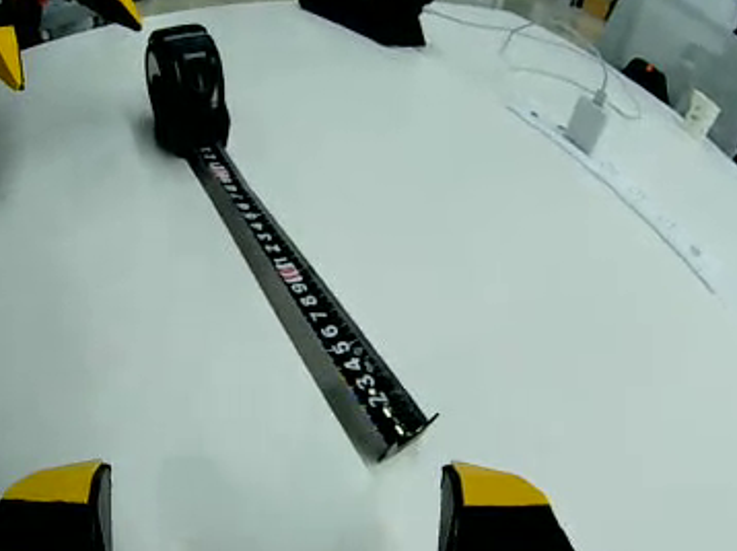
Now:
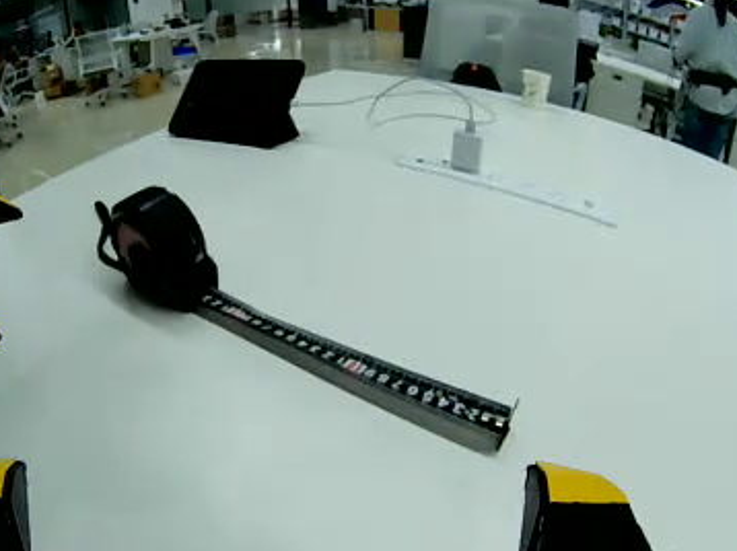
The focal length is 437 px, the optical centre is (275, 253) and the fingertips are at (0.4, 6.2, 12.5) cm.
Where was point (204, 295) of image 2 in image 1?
[205, 146]
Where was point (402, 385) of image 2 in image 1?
[323, 319]
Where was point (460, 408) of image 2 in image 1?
[367, 382]
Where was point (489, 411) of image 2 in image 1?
[398, 408]
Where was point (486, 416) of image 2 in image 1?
[390, 412]
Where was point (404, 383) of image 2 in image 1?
[327, 318]
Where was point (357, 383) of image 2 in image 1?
[281, 292]
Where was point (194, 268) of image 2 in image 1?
[204, 115]
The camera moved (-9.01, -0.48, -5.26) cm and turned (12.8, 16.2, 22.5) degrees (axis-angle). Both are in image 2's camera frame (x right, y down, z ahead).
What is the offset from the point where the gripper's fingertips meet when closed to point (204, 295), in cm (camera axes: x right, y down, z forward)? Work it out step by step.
Match in image 1: (205, 146)
Lens distortion: small
Corrected for the turn = (205, 146) rotated by (-12.8, -16.2, -22.5) degrees = (54, 301)
Disparity in x = 54 − 204 = -150 px
Pixels from centre = 54 − 275 = -221 px
Depth = (focal length × move right − pixels from centre × move ahead) ÷ disparity = (437 × (-9.01) − (-221) × (-5.26)) ÷ (-150) = (-3937.37 − 1162.46) ÷ (-150) = -5099.83 ÷ (-150) = 34.0 cm
Right of the camera = (x − centre x) × depth ÷ focal length = (204 − 275) × 34.0 ÷ 437 = -5.5 cm
Down from the camera = (y − centre y) × depth ÷ focal length = (295 − 253) × 34.0 ÷ 437 = 3.3 cm
Offset = (right, down, depth) − fingertips = (-5.5, 3.3, 34.0) − (0.4, 6.2, 12.5) = (-5.9, -2.9, 21.5) cm
Between the fingers? no
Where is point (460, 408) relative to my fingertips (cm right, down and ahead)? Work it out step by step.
Match in image 1: (367, 382)
Lens distortion: too large to triangulate
Estimated depth ≈ 22.4 cm
Right of the camera ≈ 10.6 cm
Down from the camera ≈ 8.9 cm
Offset = (right, down, depth) − fingertips = (10.6, 8.9, 22.4) − (0.4, 6.2, 12.5) = (10.2, 2.7, 9.9) cm
Between the fingers? no
